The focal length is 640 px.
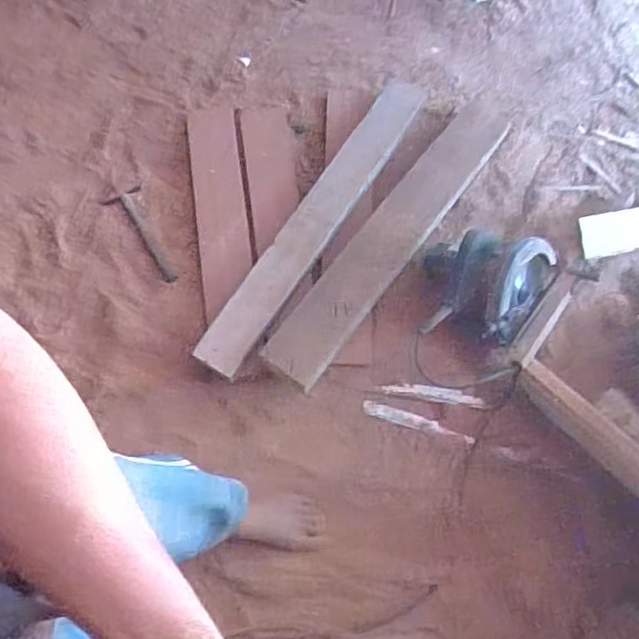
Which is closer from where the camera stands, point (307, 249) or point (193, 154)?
point (307, 249)

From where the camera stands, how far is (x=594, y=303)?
1.167m

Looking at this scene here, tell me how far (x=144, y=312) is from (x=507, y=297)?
691 mm

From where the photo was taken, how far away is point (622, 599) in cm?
102.3

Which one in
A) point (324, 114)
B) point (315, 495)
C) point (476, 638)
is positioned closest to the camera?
point (476, 638)

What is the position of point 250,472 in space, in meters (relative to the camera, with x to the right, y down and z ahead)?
(-0.132, 0.290, 1.216)

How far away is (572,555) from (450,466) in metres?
0.247

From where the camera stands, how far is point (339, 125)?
4.281ft

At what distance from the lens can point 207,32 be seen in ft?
4.642

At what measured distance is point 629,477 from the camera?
106.6cm

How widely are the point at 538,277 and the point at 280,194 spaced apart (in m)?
0.538

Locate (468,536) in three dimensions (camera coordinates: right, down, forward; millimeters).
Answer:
(267, 388, 1146)

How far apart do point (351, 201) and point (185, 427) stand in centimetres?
54.4

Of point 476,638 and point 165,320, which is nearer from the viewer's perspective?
point 476,638

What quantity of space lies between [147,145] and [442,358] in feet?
2.586

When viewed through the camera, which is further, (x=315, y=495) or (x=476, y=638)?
(x=315, y=495)

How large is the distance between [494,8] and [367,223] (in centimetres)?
52.4

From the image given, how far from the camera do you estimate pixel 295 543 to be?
117.9cm

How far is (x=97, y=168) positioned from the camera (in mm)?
1374

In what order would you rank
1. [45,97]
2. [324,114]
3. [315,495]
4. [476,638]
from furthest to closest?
[45,97], [324,114], [315,495], [476,638]

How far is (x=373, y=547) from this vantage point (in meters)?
1.170

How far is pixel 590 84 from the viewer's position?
4.077 ft

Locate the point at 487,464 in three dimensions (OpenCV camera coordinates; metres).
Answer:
(0.305, 0.263, 1.162)
